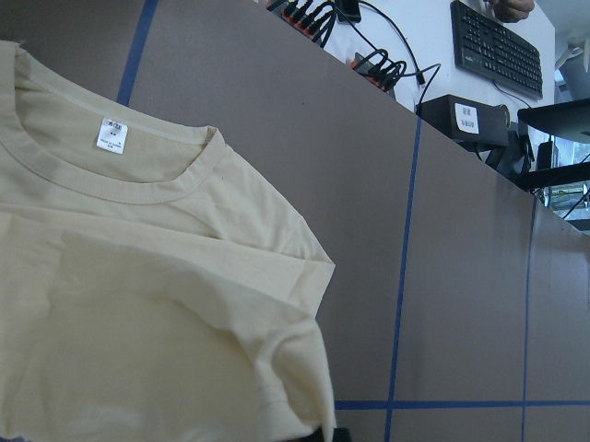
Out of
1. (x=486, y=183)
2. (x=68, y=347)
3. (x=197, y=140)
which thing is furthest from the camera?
(x=486, y=183)

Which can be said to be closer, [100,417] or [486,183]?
[100,417]

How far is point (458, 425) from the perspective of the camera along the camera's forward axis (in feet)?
2.105

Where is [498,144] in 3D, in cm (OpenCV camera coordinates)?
(41.6, -16.3, 88.0)

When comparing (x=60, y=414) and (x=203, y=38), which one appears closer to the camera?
(x=60, y=414)

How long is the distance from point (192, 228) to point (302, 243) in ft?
0.431

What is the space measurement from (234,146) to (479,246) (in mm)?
492

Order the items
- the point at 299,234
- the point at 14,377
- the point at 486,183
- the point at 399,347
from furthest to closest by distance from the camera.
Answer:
the point at 486,183, the point at 399,347, the point at 299,234, the point at 14,377

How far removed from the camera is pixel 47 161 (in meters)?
0.315

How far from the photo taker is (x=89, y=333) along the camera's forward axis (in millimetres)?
319

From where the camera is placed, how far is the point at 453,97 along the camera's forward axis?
778 millimetres

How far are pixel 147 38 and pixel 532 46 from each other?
1157 millimetres

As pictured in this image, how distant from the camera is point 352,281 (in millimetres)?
516

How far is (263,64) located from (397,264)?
0.307 metres

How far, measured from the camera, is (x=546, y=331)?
0.879 metres

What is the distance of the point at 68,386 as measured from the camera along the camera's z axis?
0.309 m

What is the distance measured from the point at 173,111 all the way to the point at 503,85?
3.068 ft

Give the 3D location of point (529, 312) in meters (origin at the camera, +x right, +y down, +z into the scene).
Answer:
(0.455, 0.174, 0.833)

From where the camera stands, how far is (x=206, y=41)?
409mm

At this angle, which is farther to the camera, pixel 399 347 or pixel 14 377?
pixel 399 347

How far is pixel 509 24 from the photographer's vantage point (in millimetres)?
1111

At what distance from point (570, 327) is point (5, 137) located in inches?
43.46

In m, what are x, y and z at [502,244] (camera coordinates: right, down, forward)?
(0.378, 0.038, 0.781)
